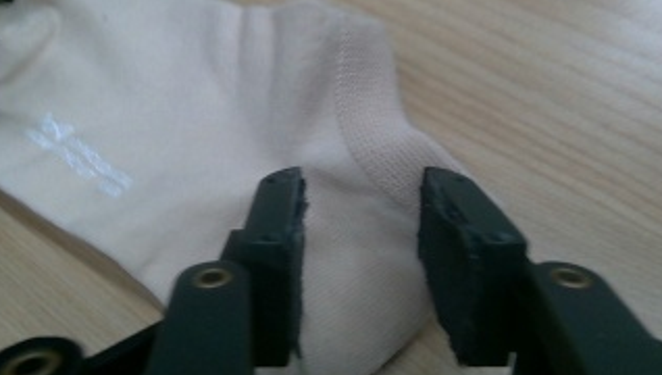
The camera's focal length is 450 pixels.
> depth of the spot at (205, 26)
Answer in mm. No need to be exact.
138
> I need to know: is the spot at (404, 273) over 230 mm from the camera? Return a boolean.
false
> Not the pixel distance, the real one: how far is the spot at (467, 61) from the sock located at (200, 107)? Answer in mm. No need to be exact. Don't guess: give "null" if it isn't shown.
82
